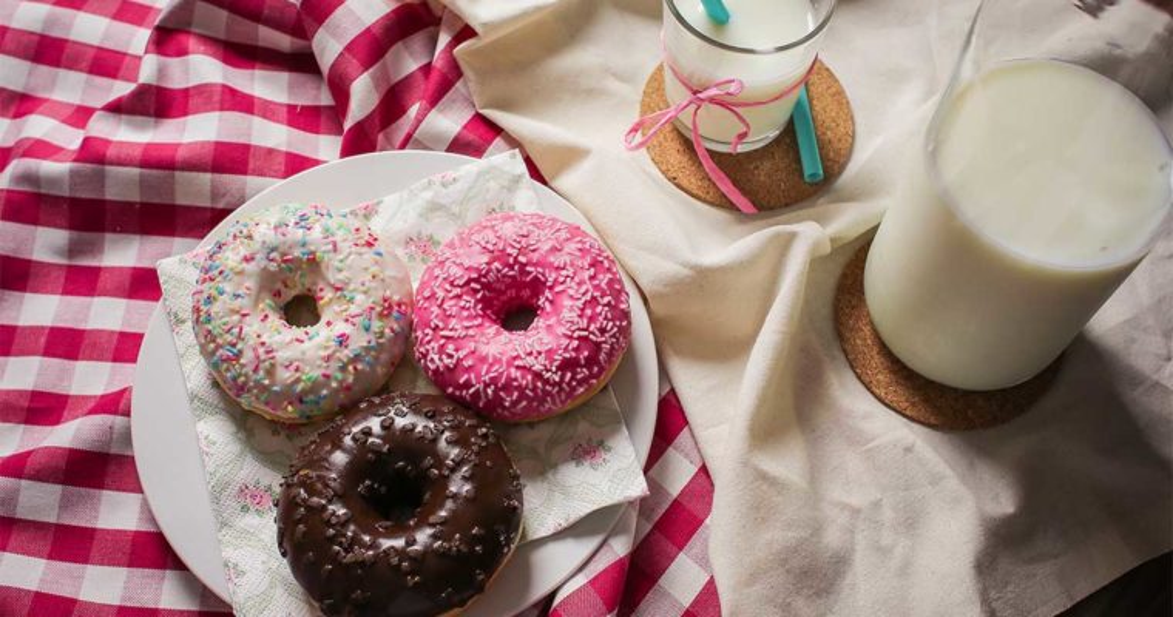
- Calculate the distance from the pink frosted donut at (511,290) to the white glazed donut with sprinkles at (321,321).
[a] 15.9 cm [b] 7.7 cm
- [b]
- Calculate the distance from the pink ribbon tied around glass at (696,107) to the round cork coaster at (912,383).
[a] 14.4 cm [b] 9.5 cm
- [a]
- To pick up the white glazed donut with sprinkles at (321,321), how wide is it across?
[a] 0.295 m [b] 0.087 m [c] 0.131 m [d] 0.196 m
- [b]
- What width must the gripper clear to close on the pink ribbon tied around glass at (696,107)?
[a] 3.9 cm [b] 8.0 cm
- [b]
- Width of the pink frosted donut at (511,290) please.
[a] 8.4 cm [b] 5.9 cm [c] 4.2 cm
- [a]
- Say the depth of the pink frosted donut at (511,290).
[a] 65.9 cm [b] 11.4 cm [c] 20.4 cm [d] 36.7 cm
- [a]
